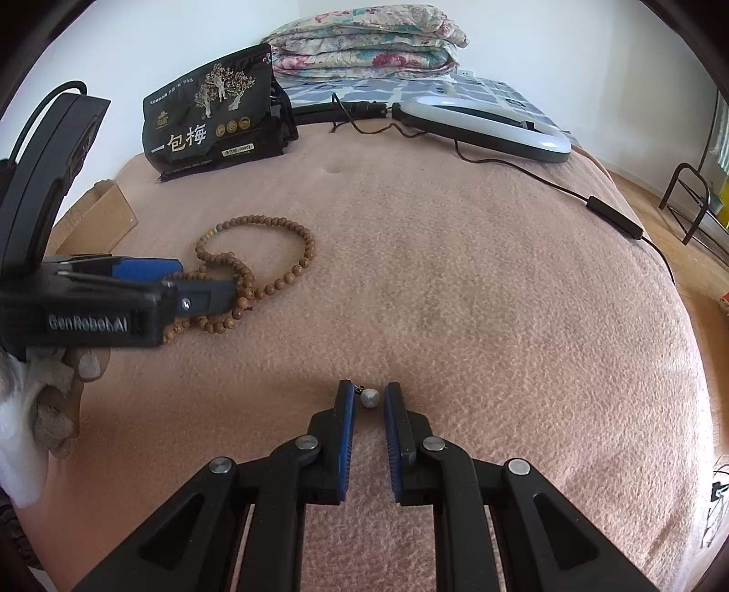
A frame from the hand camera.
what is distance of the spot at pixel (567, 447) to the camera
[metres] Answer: 0.096 metres
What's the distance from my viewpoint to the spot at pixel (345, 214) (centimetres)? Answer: 19.8 centimetres
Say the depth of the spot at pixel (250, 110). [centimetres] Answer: 24.2 centimetres
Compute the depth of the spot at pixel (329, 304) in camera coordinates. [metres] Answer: 0.150 metres
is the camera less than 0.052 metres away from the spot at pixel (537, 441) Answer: nope
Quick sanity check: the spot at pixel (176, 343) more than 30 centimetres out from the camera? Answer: nope
